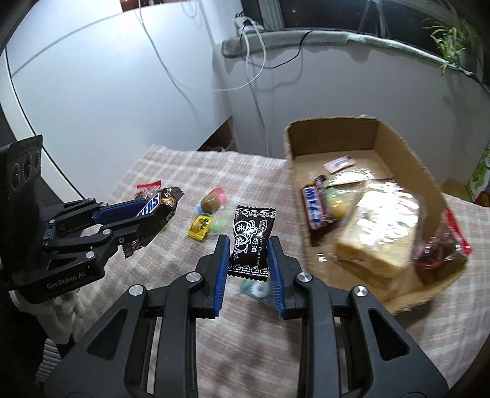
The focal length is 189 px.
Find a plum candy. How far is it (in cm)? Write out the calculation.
Position in the image: (249, 241)
Edges: (247, 278), (256, 207)
Apparent size = √((256 - 247)² + (278 - 207)²) = 72 px
Physical size ≈ 4.8 cm
Depth = focal length × physical size / apparent size = 189 × 4.8 / 72 = 12.6 cm
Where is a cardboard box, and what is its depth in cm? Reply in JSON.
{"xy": [333, 134], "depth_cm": 26.4}
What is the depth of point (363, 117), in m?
0.24
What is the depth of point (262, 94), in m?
0.62
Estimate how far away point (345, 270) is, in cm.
16.2
